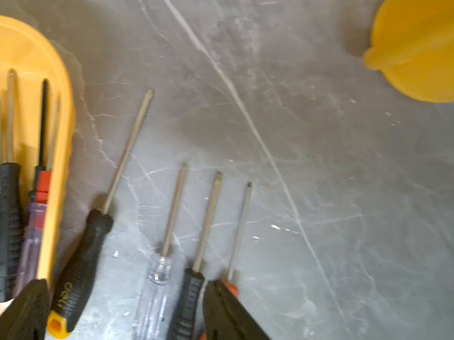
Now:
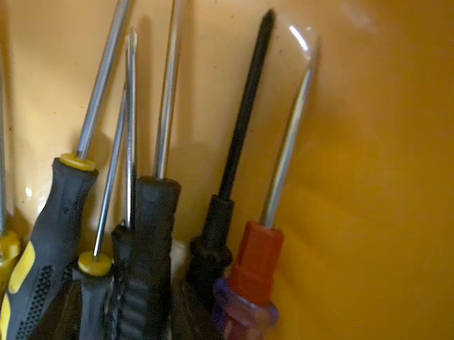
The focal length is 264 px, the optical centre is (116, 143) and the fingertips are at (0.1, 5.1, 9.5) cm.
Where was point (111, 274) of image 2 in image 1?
out of view
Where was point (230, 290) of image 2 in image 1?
[34, 202]
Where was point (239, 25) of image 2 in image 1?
[35, 88]
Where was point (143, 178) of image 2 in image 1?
[2, 164]
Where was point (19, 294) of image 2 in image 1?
out of view
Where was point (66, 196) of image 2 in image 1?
out of view
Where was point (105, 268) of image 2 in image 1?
out of view
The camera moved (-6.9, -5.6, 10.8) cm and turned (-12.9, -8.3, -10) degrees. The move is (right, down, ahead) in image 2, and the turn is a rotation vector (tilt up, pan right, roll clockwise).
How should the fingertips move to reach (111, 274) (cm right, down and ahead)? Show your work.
Match in image 1: out of view, so can't triangulate
Estimated depth ≈ 10.9 cm
Right of the camera ≈ -0.2 cm
Down from the camera ≈ 5.1 cm
From the fingertips = (right, down, depth) - fingertips = (-0.2, 5.1, 10.9) - (0.1, 5.1, 9.5) = (-0.3, 0.0, 1.4) cm
Between the fingers? maybe
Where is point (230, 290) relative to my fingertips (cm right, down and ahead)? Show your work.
Match in image 1: (34, 202)
Lens distortion: small
Without the rotation = (34, 202) rotated by (12.9, 8.3, 10) degrees = (72, 130)
Disparity in y = 130 - 290 = -160 px
Pixels from centre = 130 - 143 = -13 px
Depth = (focal length × move down - pixels from centre × move ahead) / disparity = (264 × (-5.6) - (-13) × 10.8) / (-160) = (-1478.4 - (-140.4)) / (-160) = -1338 / (-160) = 8.4 cm
Right of the camera ≈ 3.6 cm
Down from the camera ≈ 4.4 cm
From the fingertips = (right, down, depth) - fingertips = (3.6, 4.4, 8.4) - (0.1, 5.1, 9.5) = (3.5, -0.7, -1.1) cm
Between the fingers? maybe
